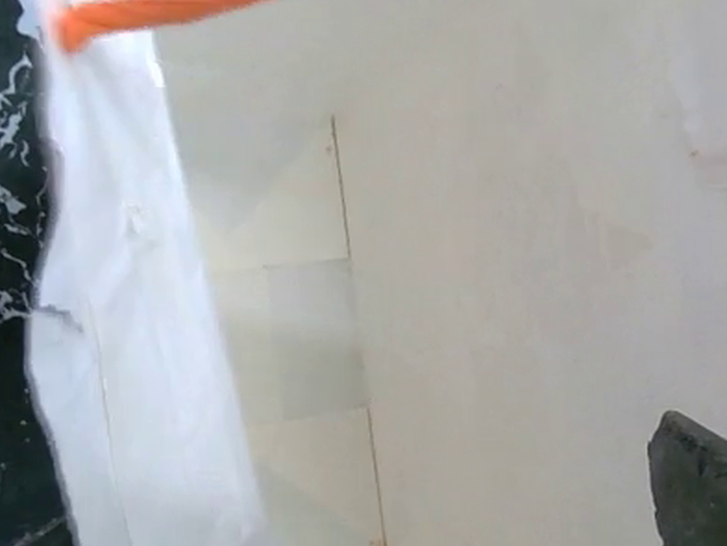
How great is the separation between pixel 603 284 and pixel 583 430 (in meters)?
0.048

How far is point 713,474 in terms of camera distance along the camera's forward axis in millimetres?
105

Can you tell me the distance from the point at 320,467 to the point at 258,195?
12.7 centimetres

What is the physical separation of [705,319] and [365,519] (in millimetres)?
224

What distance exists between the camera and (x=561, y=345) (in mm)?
245

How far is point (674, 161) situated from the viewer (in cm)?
19.6

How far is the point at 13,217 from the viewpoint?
334 mm

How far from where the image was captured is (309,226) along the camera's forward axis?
0.377m

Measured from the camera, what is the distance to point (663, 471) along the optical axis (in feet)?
0.434

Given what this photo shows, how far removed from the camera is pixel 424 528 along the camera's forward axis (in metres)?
0.339

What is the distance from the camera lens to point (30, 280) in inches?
13.12

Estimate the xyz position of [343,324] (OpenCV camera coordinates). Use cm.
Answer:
(-0.8, 2.5, 37.7)

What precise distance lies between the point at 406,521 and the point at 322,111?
187 millimetres

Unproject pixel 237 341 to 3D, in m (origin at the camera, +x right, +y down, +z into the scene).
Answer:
(-0.054, 0.031, 0.361)

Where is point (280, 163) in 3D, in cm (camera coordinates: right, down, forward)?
(-3.6, -4.9, 37.3)

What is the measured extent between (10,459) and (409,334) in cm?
16.5

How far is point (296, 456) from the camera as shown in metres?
0.363
